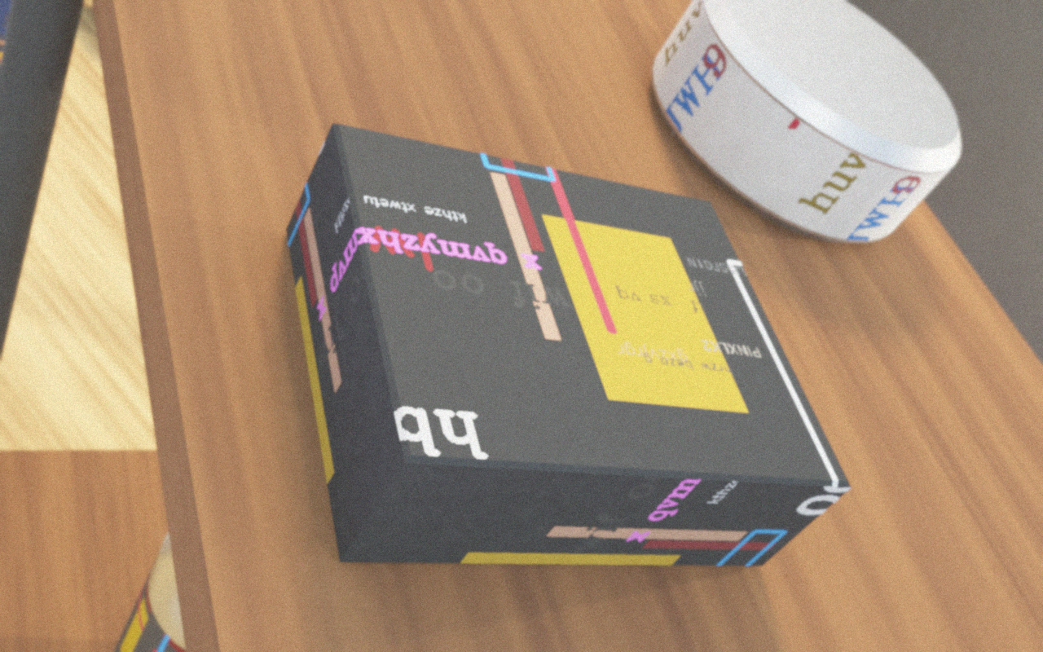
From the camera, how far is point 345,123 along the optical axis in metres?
0.246

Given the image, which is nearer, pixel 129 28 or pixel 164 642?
pixel 129 28

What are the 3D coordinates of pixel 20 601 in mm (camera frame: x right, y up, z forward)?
(-189, -104, 424)

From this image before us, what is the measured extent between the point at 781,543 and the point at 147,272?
4.91 inches

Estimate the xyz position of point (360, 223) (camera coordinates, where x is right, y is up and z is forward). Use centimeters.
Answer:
(-2.6, 1.7, 18.1)

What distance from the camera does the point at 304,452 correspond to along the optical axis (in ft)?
0.598

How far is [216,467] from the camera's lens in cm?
17.3

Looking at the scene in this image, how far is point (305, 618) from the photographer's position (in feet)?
0.534

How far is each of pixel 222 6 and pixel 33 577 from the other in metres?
0.273

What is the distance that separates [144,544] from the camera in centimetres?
46.1

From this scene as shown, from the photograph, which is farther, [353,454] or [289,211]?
[289,211]

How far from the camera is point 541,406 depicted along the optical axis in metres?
0.172

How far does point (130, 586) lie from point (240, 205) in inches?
11.20

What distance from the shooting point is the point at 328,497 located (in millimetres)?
179

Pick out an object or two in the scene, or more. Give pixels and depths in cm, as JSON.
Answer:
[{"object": "can", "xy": [806, 113], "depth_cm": 27.9}]

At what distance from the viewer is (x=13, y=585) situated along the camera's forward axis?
0.426 m

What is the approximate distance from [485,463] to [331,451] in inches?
1.25

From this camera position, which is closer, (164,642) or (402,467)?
(402,467)
